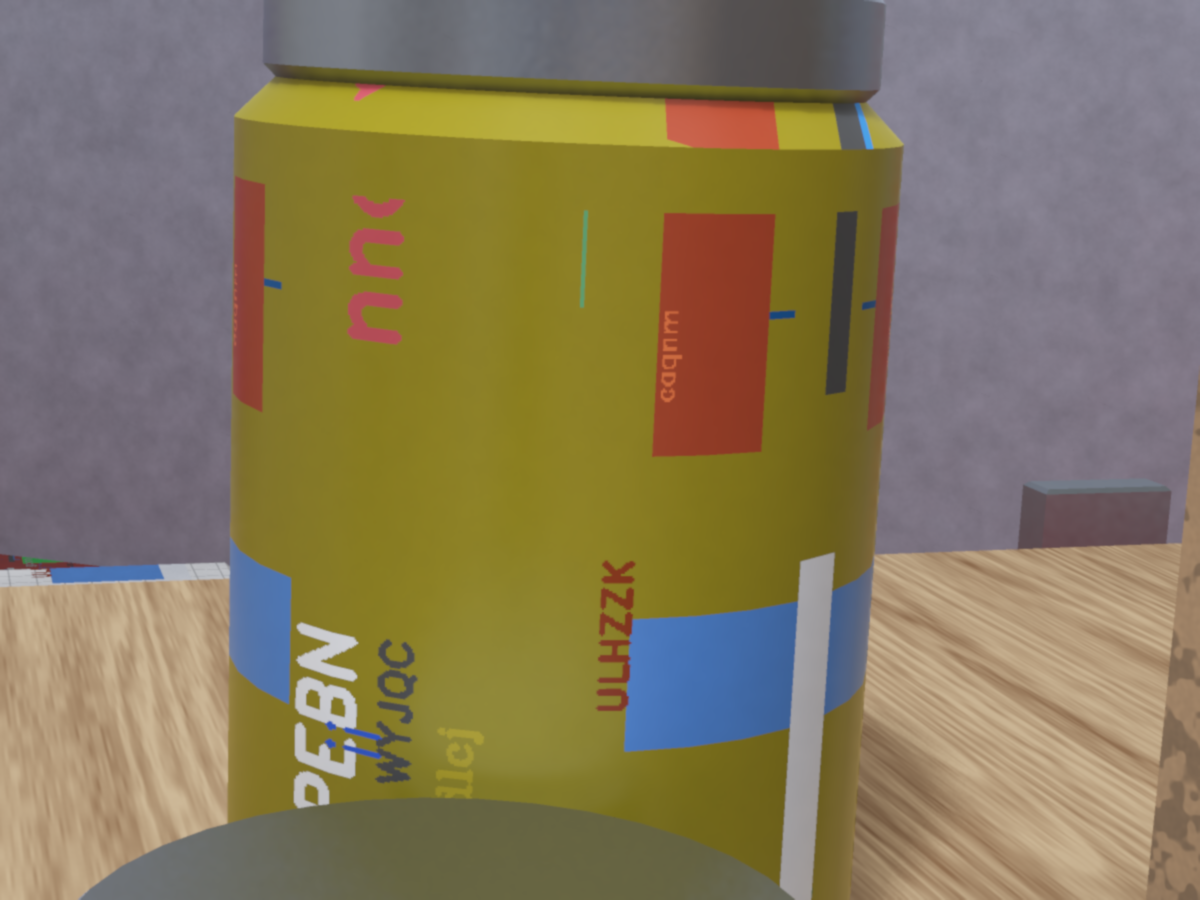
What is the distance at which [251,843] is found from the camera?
22.7 cm

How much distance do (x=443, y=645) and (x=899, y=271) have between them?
3.10m

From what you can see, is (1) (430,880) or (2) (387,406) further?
(2) (387,406)

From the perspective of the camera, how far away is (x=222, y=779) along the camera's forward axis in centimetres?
34.4

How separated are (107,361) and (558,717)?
358.0 cm

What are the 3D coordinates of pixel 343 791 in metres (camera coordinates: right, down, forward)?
(-0.032, 0.043, 0.255)

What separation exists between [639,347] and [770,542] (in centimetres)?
3.1

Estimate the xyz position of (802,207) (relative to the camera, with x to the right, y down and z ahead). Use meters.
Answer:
(0.024, -0.029, 0.244)

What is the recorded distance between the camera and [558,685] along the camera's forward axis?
0.24 meters

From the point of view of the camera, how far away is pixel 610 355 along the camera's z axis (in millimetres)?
238

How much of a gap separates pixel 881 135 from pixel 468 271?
0.06 m

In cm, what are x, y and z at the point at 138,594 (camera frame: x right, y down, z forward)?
(-10.2, 3.2, 45.5)

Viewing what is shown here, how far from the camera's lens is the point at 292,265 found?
249mm

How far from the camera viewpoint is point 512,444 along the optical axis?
23.9 cm

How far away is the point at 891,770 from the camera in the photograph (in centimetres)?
36.3

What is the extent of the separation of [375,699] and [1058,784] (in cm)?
15.6

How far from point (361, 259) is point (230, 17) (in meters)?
3.42

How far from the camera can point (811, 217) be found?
0.805ft

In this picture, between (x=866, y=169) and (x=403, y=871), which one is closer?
(x=403, y=871)

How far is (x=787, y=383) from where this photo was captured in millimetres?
248
